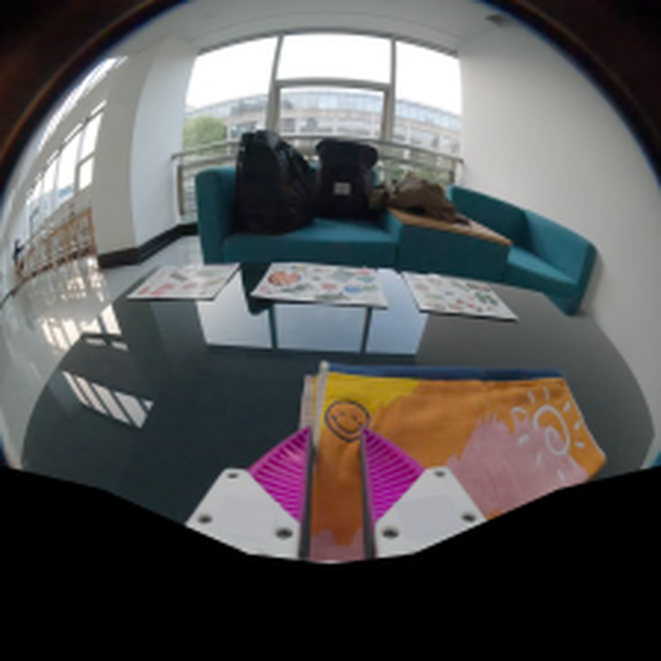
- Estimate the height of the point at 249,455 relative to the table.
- 0.0 centimeters
